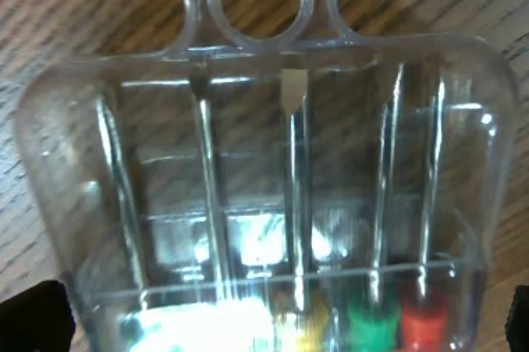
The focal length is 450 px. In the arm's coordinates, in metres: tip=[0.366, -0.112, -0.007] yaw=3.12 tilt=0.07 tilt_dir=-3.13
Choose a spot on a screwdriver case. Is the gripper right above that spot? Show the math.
Screwdriver case: at (265, 171)
Where the gripper would land: (289, 301)
Offset right in the picture ≈ -0.005 m
Offset up in the picture ≈ 0.029 m
Picture right, in the arm's axes = (cos(yaw), sin(yaw)) = (cos(3.12), sin(3.12)) = (-1.000, 0.022)
Picture up, in the arm's axes = (-sin(yaw), cos(yaw)) = (-0.022, -1.000)
Move = offset right × picture right + offset up × picture up = -0.005 × (-1.000, 0.022) + 0.029 × (-0.022, -1.000) = (0.004, -0.029) m
New position = tip + move = (0.366, -0.112) + (0.004, -0.029) = (0.370, -0.141) m
Length of the move = √(0.004² + (-0.029)²) = 0.029 m
Lined up (within 0.02 m)? 0.029 ≥ 0.02, so no
